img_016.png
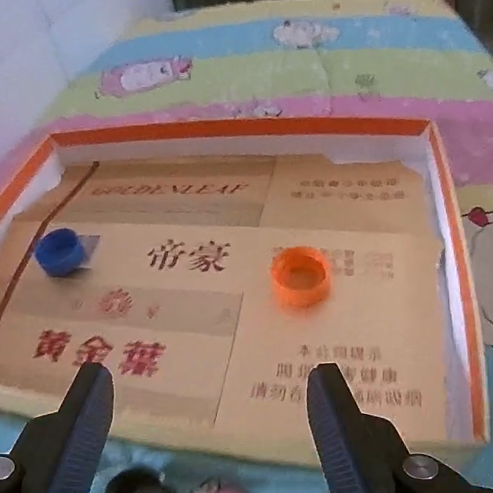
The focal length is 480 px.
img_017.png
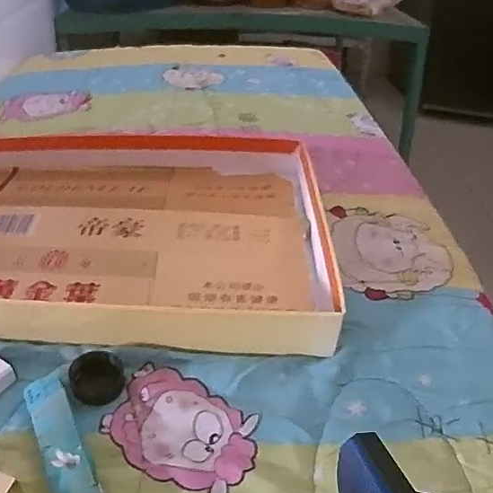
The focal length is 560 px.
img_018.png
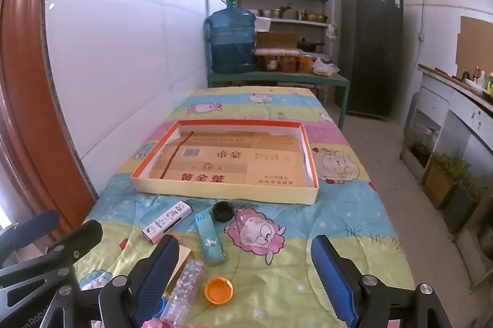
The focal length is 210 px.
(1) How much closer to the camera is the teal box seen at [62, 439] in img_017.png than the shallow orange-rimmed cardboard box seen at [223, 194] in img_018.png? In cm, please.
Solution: 5.1 cm
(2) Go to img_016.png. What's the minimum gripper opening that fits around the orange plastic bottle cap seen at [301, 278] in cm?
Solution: roughly 3.2 cm
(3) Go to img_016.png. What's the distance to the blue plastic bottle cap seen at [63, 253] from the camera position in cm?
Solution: roughly 28.4 cm
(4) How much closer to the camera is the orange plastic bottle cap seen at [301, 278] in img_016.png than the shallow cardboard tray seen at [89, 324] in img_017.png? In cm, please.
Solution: 5.8 cm
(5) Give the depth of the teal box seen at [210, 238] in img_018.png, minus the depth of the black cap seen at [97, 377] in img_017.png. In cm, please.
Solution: -4.0 cm
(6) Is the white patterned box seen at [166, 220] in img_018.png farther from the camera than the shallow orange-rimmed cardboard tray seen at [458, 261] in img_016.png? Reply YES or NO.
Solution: YES
